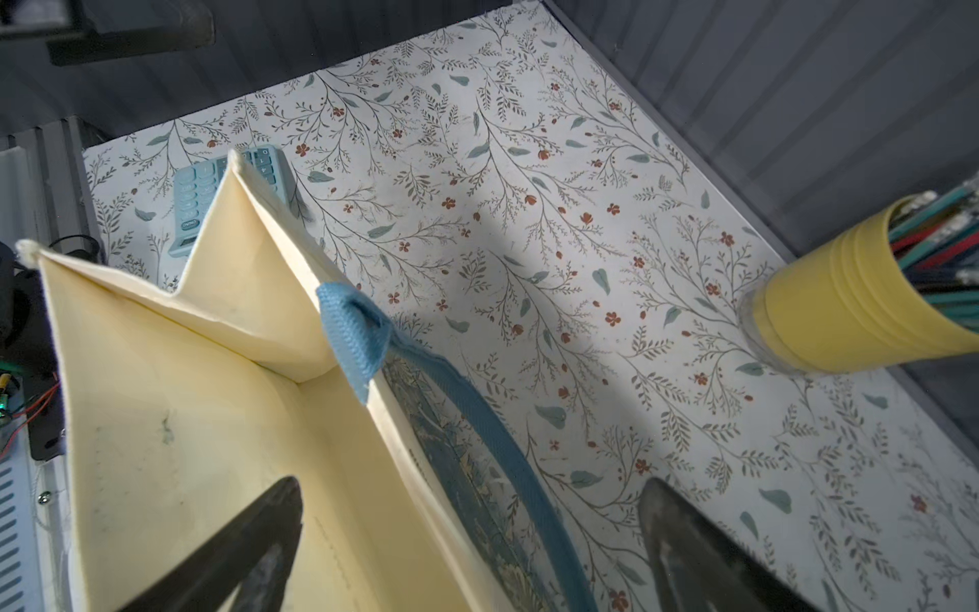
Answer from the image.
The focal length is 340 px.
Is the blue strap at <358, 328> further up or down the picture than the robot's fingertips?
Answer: Up.
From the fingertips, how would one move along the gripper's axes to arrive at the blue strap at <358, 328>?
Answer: Left: 0.04 m, then up: 0.03 m, then forward: 0.04 m.
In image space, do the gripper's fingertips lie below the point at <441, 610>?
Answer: No.
